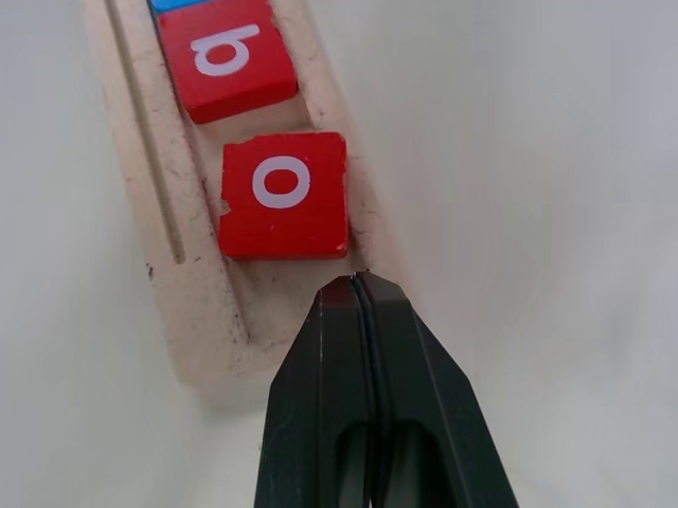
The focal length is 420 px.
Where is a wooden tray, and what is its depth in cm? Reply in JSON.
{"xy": [231, 314], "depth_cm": 9.4}
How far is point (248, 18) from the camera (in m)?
0.11
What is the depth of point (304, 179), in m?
0.10
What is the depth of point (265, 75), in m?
0.11
